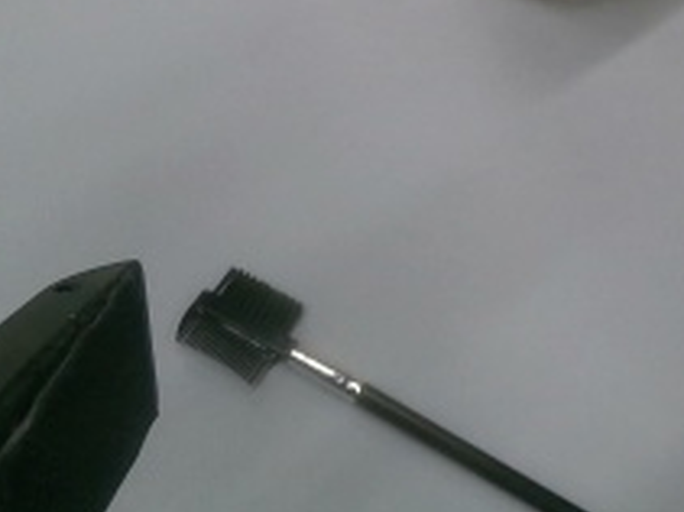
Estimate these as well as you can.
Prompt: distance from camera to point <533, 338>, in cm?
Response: The camera is 18.6 centimeters from point <533, 338>.

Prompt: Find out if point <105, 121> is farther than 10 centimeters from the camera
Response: Yes

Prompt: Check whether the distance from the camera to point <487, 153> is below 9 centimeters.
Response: No

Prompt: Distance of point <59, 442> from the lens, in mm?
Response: Its depth is about 74 millimeters.

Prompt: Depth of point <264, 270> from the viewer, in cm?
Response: It's about 19.3 centimeters away.

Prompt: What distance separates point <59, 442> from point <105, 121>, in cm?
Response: 15.7 centimeters

